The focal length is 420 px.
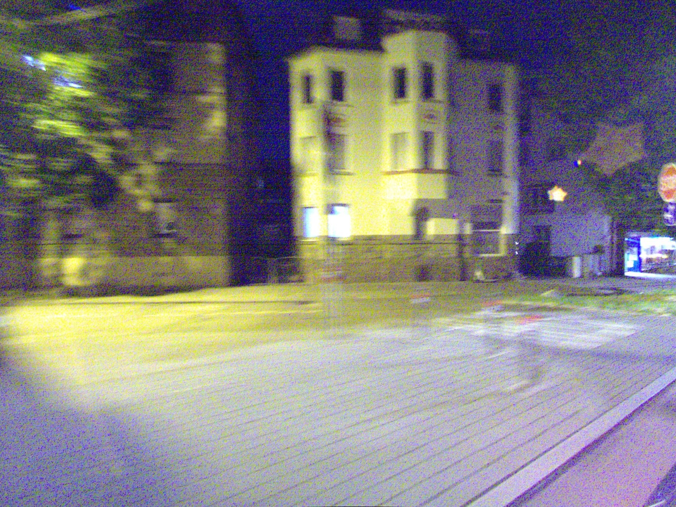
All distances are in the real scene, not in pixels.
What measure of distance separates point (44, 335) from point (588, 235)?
90.3 feet

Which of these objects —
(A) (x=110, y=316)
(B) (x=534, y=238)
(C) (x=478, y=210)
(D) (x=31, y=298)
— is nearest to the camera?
(A) (x=110, y=316)

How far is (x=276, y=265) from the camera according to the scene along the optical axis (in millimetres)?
20858

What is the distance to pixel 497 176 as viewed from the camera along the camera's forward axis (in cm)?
2004

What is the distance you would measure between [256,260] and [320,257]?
27.7ft

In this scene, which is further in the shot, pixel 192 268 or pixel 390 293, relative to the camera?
pixel 192 268

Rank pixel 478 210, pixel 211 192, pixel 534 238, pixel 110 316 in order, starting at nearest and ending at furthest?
pixel 110 316, pixel 211 192, pixel 478 210, pixel 534 238

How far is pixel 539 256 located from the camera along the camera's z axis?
2483cm

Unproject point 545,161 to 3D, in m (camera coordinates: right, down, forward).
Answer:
(13.98, -5.95, 27.51)

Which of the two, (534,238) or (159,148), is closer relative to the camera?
(159,148)

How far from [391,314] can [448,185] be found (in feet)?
32.3

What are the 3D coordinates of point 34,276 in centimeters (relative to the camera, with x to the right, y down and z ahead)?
(-1296, 94, 1863)

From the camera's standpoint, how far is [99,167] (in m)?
15.0

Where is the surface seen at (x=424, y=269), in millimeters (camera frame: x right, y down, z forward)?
(4058, 713, 19478)

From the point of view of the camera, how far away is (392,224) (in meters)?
19.3

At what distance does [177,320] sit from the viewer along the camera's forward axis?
10471 mm

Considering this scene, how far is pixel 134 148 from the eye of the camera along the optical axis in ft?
60.9

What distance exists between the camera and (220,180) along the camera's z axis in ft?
61.2

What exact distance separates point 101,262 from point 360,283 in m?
11.3

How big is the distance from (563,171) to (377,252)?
15680 mm

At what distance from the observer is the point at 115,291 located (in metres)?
16.6

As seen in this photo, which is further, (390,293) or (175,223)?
(175,223)

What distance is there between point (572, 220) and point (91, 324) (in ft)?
87.5
